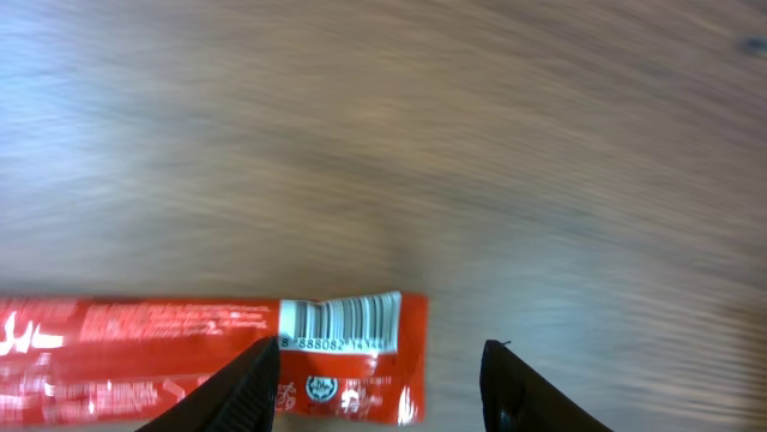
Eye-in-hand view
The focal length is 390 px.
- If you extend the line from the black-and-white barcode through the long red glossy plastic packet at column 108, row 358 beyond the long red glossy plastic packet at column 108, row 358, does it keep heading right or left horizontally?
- Left
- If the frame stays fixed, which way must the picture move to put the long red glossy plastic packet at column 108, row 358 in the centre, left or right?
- Right
